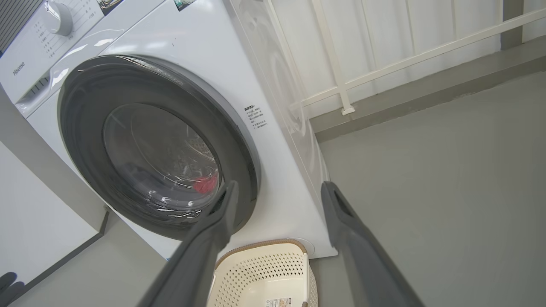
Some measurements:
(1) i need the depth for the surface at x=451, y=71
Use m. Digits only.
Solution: 1.127
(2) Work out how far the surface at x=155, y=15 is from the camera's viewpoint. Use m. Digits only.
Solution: 0.339
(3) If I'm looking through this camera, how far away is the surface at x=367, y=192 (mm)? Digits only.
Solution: 786
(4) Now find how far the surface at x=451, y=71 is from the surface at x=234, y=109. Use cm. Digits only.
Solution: 136.4
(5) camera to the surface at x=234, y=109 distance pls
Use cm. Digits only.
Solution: 40.7
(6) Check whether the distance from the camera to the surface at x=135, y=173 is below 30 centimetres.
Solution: No.
